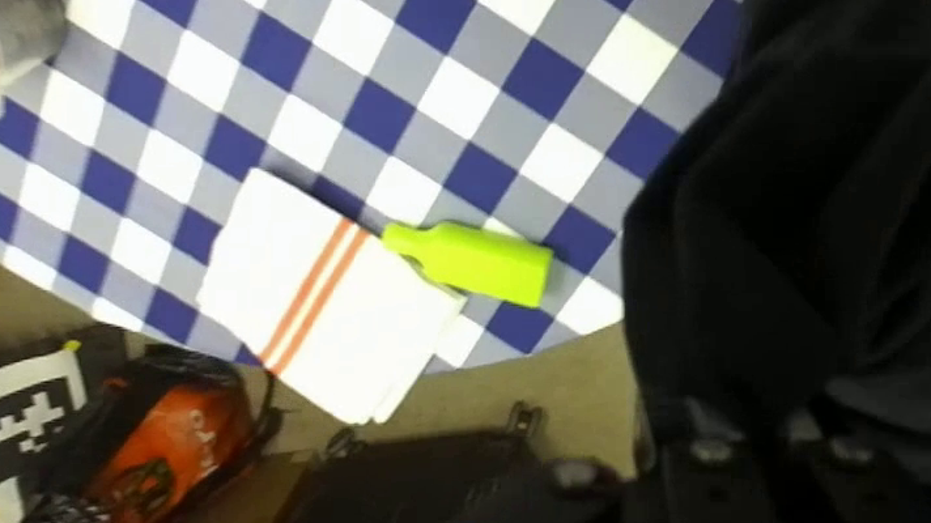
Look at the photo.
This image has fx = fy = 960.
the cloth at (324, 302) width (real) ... 7.2 inches
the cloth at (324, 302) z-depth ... 28.0 inches
